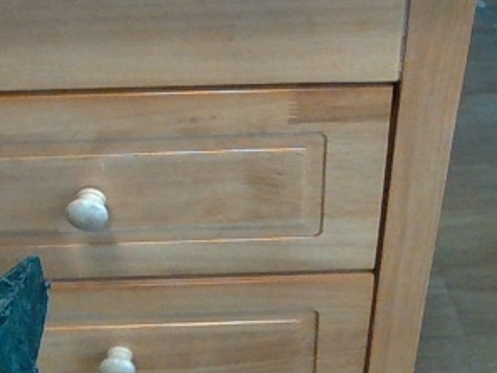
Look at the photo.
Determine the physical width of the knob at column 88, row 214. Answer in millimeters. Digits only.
25
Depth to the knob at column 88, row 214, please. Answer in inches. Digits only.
15.9
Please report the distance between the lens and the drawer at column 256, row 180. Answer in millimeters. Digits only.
421
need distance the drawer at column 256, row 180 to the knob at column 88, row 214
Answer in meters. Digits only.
0.105
